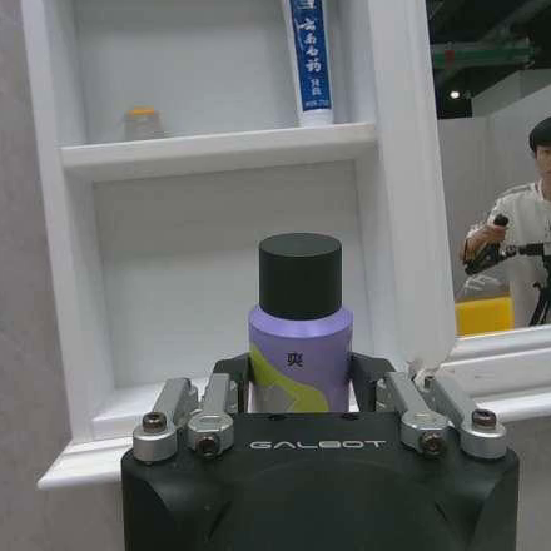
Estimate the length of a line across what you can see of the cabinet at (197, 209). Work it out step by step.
True size ≈ 31.1 cm
Edge pixels: (46, 217), (443, 198)
Size in pixels = √((443 − 46)² + (217 − 198)²) = 397 px
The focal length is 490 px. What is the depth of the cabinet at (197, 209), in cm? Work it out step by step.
Depth = focal length × true size ÷ size in pixels = 490 × 31.1 ÷ 397 = 38.4 cm
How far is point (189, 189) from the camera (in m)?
0.480
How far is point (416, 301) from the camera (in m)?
0.387
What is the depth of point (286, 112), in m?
0.469
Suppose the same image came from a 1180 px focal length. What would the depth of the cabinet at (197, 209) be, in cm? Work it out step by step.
Depth = focal length × true size ÷ size in pixels = 1180 × 31.1 ÷ 397 = 92.4 cm
